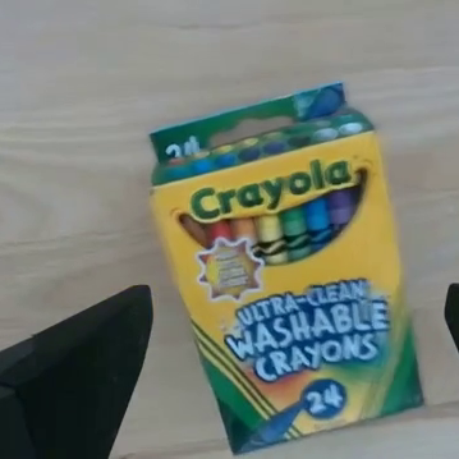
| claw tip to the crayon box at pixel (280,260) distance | 3 cm. |
